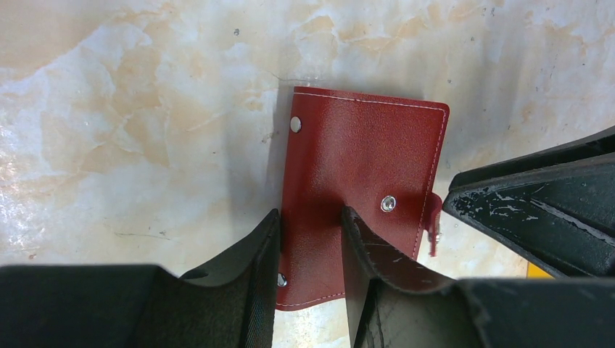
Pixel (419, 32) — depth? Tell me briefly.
From where the picture was taken, pixel (419, 32) is about 0.157 metres away.

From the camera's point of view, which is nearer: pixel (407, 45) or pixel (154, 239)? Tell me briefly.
Pixel (407, 45) and pixel (154, 239) differ in depth, and the closer of them is pixel (154, 239).

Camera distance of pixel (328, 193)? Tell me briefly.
Measured from the camera, pixel (328, 193) is 0.141 metres away.

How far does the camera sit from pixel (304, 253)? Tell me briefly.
Measured from the camera, pixel (304, 253) is 0.146 metres away.

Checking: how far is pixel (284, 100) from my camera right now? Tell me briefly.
The camera is separated from pixel (284, 100) by 0.139 metres.

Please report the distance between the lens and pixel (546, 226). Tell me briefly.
Pixel (546, 226) lies at roughly 0.135 metres from the camera.

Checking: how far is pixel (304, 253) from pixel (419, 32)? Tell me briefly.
The actual distance between pixel (304, 253) and pixel (419, 32) is close to 0.123 metres.

